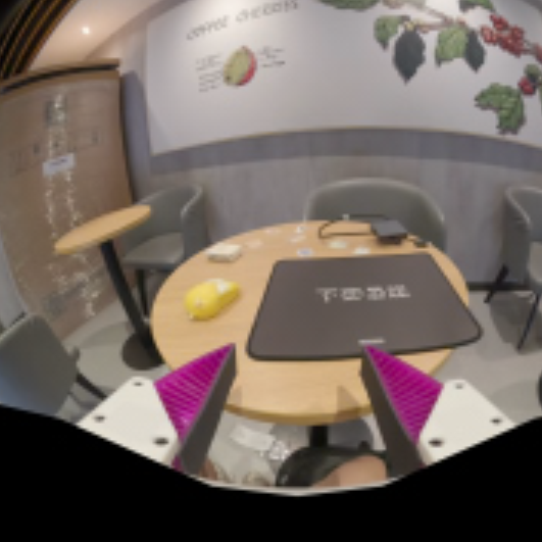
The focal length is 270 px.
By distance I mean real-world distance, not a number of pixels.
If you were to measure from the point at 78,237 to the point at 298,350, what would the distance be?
3.870 feet

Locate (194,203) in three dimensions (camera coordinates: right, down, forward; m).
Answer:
(-0.483, -0.411, 1.589)

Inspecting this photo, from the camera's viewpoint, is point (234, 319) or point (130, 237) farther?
point (130, 237)

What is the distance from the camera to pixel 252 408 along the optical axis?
25.0 centimetres

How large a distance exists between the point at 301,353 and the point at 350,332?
7.0 cm

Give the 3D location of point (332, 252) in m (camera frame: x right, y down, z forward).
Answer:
(0.124, -0.037, 0.536)

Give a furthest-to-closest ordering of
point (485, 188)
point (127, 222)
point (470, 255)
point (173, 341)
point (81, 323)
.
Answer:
point (81, 323)
point (470, 255)
point (485, 188)
point (127, 222)
point (173, 341)

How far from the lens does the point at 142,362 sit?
56.12 inches

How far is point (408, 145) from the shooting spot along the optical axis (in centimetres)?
122.4

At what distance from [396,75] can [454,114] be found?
15.15 inches

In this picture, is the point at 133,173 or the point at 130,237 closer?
the point at 130,237

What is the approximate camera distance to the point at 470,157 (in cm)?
110.2

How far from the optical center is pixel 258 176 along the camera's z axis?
64.87 inches

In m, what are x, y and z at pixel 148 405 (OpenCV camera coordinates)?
(-0.048, 0.052, 0.085)

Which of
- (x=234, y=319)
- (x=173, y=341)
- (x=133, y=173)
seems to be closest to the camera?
(x=173, y=341)

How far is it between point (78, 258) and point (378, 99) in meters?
2.330

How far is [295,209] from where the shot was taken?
167.7 cm

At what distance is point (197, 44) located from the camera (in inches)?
48.40

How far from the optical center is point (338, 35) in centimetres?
97.9

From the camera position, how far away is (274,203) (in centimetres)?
170.6

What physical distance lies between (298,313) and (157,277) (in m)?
2.334

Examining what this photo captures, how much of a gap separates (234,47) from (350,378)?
1767 mm

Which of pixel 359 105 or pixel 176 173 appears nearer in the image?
pixel 359 105
